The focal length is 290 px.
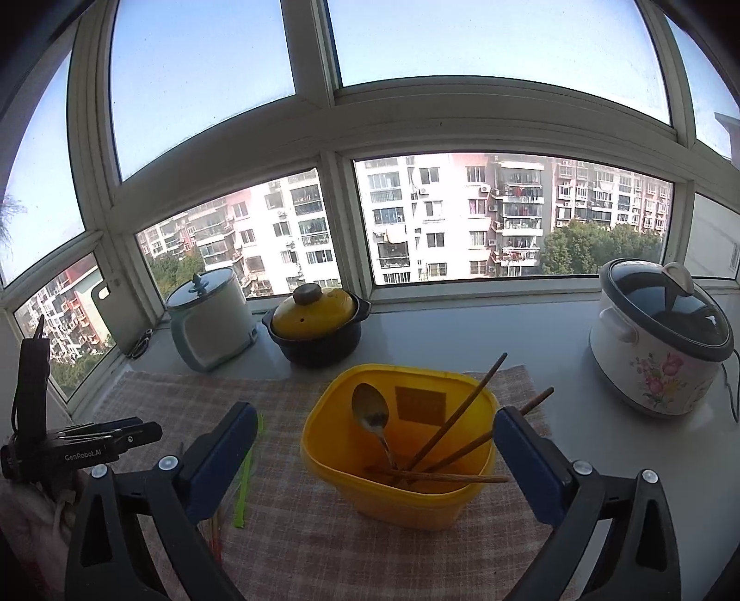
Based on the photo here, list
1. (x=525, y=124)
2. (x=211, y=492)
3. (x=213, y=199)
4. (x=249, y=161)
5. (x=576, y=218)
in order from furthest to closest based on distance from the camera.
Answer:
1. (x=213, y=199)
2. (x=576, y=218)
3. (x=249, y=161)
4. (x=525, y=124)
5. (x=211, y=492)

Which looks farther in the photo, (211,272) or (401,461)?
(211,272)

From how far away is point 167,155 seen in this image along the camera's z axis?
0.44 metres

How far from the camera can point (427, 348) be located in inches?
18.98

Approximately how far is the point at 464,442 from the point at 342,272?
0.44m

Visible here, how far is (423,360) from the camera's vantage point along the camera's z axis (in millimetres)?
458

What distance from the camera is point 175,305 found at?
443 mm

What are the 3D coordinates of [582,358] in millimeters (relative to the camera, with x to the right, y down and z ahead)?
(355, 62, 387)

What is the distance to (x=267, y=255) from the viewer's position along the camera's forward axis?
62.9 cm

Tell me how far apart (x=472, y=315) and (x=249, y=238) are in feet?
1.72

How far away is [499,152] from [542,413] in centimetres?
46.1

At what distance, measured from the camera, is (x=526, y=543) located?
19.1cm

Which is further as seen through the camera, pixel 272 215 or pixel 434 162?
pixel 272 215

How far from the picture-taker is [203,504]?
61mm

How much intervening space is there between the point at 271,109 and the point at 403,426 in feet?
1.82

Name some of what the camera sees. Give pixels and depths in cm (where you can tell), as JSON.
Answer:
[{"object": "metal spoon", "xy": [370, 412], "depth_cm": 26.6}, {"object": "floral cooker", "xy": [657, 342]}, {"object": "yellow holder", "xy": [398, 490], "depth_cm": 15.3}]

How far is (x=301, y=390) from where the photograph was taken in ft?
1.43

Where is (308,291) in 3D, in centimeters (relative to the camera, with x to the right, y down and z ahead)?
(-10.5, -5.0, 45.5)
